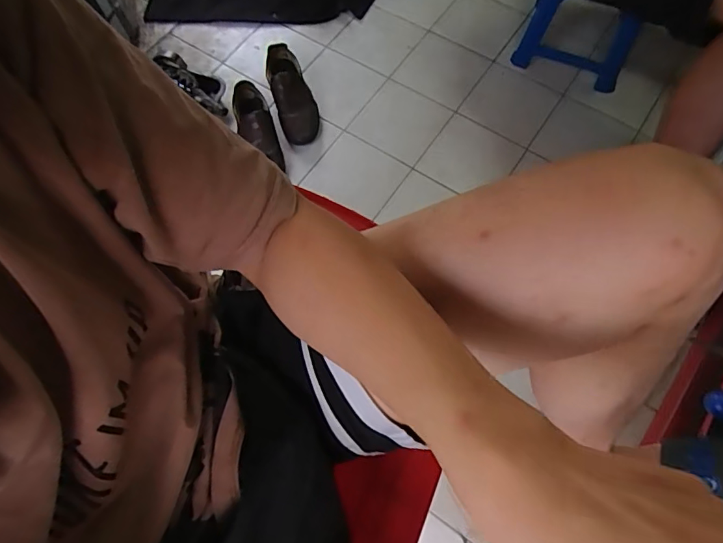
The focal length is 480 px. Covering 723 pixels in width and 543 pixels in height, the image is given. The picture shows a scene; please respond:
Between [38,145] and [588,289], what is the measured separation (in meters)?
0.284

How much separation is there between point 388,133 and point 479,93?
261mm

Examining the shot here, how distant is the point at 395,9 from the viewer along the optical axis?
1.337 m

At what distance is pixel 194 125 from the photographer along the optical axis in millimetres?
279

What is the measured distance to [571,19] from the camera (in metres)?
1.336

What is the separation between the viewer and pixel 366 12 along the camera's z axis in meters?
1.325

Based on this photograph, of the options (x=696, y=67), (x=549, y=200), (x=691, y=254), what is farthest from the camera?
(x=696, y=67)

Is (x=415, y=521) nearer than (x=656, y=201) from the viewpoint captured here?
No

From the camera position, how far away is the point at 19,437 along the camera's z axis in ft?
0.709

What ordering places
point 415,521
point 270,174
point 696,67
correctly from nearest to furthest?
point 270,174 < point 415,521 < point 696,67

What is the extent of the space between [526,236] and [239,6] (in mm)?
1412

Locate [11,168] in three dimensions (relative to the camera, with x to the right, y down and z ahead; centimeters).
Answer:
(-15.3, -4.5, 20.7)

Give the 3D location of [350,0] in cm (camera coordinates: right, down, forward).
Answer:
(-3.1, -74.6, 131.3)

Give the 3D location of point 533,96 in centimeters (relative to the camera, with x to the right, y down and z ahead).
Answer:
(43.4, -44.1, 120.2)

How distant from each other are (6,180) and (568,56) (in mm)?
1312

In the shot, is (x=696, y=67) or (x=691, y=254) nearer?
(x=691, y=254)

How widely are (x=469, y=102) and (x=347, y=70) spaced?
0.336 m

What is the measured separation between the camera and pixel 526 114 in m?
1.177

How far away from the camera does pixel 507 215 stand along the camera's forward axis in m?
0.288

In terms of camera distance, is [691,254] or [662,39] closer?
[691,254]

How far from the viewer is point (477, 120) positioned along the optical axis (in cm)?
118.6

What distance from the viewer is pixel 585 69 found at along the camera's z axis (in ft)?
3.983

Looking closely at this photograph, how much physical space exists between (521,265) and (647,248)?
0.063 metres
